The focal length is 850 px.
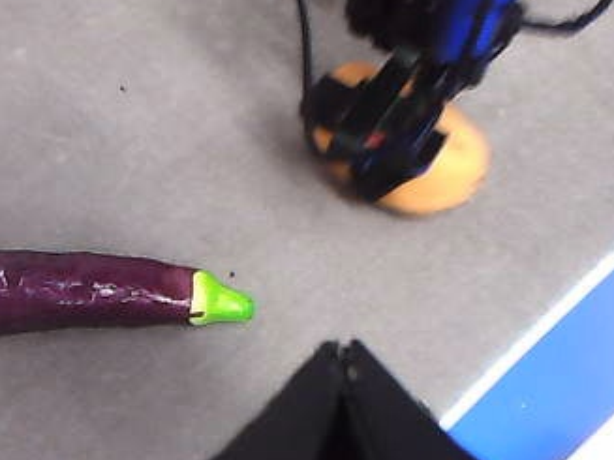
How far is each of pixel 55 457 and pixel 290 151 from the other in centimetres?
19.1

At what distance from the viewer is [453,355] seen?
1.339 ft

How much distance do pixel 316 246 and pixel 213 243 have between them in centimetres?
5.3

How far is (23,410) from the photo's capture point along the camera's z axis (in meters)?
0.403

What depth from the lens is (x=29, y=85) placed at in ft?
1.604

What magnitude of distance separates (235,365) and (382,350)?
70mm

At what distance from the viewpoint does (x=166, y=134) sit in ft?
1.546

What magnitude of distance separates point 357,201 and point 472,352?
99mm

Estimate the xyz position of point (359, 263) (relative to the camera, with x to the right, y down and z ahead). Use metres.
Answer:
(0.027, 0.017, 0.432)

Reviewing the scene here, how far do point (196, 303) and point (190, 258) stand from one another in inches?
1.65

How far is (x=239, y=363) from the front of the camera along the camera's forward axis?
41.0cm

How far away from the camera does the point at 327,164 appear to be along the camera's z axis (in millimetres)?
452

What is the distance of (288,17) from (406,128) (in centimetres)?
16.9

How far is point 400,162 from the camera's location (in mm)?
392

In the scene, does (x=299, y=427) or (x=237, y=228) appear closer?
(x=299, y=427)

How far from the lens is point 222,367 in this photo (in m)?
0.409

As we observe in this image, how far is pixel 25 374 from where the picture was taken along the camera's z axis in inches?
16.18

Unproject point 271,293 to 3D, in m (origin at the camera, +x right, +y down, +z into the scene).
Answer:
(-0.018, 0.032, 0.426)

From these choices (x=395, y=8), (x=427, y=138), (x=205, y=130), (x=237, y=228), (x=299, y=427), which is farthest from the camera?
(x=205, y=130)

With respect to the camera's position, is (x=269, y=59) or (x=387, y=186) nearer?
(x=387, y=186)

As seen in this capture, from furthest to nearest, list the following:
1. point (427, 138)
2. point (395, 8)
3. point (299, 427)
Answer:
point (427, 138), point (395, 8), point (299, 427)

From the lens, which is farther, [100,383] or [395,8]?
[100,383]

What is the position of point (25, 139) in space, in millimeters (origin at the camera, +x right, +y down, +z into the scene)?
(-154, -50, 473)
